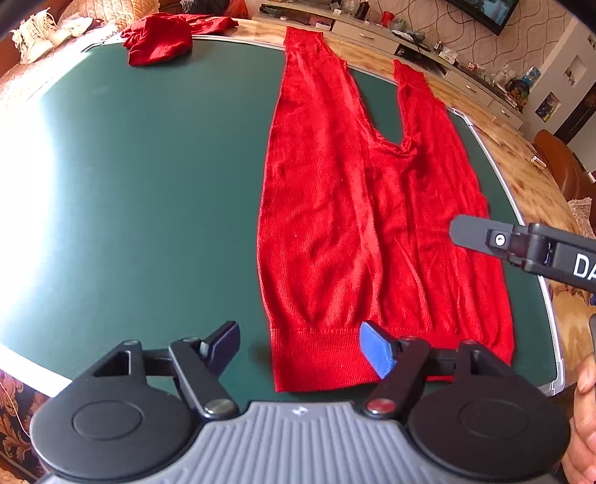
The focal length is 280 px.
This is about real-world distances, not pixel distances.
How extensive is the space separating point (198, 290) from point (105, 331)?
0.076m

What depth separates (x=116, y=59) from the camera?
0.313m

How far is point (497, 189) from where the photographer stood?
1.280 ft

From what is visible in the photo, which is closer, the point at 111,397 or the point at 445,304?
the point at 111,397

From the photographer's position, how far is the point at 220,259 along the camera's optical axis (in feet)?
0.661

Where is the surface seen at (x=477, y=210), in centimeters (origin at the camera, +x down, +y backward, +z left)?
(-6.3, -32.3, -23.9)

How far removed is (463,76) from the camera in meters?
1.511

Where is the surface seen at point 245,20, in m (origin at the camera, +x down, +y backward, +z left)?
(-0.655, -0.552, 0.159)

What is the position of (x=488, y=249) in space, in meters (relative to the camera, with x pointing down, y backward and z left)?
(-0.004, -0.121, -0.096)

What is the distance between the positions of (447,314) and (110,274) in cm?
28.2

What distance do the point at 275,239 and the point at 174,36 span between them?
0.438m

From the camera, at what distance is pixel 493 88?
1.552 metres

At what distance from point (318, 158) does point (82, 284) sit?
24.9 centimetres

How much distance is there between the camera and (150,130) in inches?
9.71

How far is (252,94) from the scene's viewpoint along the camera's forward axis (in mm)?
320

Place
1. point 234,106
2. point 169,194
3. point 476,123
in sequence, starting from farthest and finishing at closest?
point 476,123, point 234,106, point 169,194

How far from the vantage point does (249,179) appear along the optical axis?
245 mm

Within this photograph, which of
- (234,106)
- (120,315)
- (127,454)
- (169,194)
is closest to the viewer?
(127,454)

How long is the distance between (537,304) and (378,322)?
29.0 cm

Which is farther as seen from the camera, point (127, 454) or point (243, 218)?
point (243, 218)

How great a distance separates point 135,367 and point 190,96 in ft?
1.105

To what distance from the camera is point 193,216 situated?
213 millimetres

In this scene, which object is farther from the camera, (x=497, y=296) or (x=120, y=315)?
(x=497, y=296)
